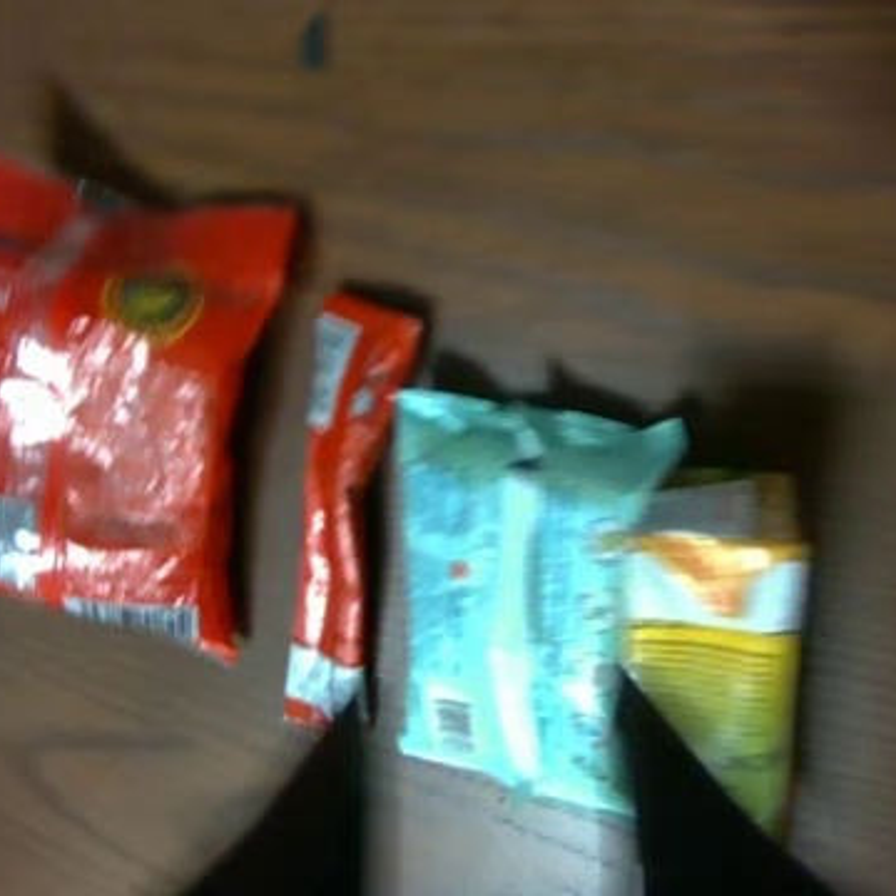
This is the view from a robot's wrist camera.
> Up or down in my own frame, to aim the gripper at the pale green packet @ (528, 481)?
down
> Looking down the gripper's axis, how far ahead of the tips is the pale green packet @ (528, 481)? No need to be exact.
12 centimeters
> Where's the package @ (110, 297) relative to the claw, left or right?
left
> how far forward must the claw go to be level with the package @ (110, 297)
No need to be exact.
16 centimeters
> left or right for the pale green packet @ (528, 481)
right
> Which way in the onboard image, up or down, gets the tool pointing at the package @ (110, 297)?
up
